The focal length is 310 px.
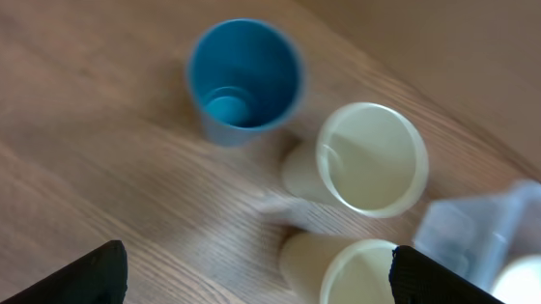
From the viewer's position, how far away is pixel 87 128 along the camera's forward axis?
0.36 metres

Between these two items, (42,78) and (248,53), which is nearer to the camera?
(248,53)

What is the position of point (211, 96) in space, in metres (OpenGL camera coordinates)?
(-0.074, 0.070, -0.389)

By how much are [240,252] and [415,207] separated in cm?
25.5

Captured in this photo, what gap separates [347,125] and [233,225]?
0.644 feet

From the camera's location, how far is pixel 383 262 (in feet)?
0.89

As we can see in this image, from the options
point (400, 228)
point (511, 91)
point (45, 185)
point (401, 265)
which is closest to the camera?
point (401, 265)

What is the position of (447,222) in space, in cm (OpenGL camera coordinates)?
(24.8, -9.9, -44.4)

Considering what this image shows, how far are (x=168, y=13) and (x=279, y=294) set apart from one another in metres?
0.39

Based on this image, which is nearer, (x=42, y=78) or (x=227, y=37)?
(x=227, y=37)

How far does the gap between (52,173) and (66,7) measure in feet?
0.68

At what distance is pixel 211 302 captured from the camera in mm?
371

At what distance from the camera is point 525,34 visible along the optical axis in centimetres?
31.2

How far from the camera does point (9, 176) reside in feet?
1.11

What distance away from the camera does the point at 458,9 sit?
1.075 ft

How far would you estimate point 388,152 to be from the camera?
0.912 feet

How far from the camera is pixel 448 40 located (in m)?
0.37

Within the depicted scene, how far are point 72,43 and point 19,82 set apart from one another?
0.07m

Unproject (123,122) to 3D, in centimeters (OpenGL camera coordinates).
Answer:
(-17.9, 3.6, -37.5)

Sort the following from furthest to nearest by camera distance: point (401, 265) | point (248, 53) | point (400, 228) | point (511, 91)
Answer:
point (400, 228) > point (511, 91) > point (248, 53) > point (401, 265)

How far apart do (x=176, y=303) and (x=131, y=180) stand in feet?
0.50

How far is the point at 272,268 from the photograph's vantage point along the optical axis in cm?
39.2

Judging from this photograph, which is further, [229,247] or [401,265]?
[229,247]
